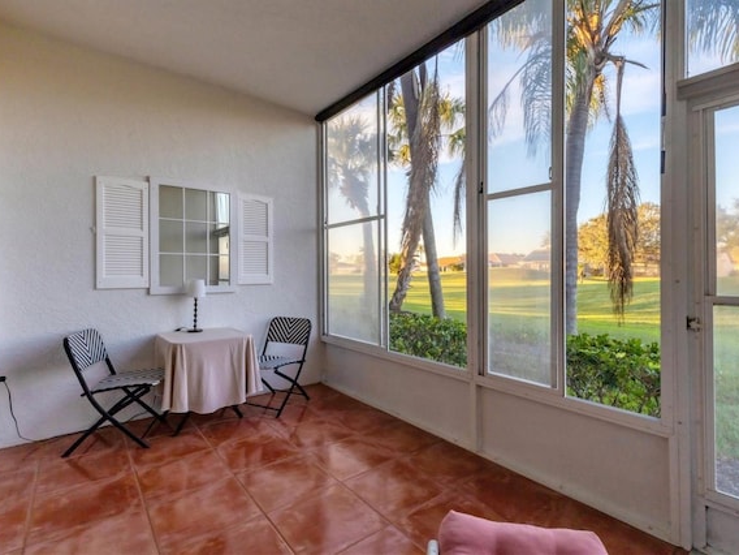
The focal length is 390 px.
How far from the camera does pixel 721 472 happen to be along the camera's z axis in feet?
6.11

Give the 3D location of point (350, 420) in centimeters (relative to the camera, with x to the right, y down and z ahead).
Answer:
(-17, 132, 362)

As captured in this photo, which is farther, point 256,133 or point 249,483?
point 256,133

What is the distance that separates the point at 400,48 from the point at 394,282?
6.80 feet

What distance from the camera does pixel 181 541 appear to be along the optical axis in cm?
201

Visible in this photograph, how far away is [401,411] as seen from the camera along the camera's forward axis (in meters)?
3.66

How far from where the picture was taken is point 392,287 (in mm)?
3909

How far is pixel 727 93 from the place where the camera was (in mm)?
1811

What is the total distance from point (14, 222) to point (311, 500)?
314cm

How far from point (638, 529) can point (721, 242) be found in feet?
5.06

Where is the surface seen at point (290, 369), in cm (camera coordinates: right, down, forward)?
(-92, 107, 461)

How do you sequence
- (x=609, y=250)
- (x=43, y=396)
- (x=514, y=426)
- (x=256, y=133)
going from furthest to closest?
(x=256, y=133) > (x=43, y=396) > (x=514, y=426) > (x=609, y=250)

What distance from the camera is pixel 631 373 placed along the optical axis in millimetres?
2213

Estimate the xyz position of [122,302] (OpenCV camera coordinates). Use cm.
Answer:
(-224, 23, 363)

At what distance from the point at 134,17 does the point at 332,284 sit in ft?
9.74

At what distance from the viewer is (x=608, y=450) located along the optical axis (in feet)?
7.29

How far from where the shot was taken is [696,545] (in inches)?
74.5

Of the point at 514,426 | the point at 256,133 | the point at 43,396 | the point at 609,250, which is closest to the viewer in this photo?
the point at 609,250

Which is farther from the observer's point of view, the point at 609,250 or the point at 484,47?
the point at 484,47

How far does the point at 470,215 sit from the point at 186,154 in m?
2.88

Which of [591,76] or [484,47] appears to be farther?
[484,47]

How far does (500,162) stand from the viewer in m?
2.80

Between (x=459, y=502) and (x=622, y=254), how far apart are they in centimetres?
173
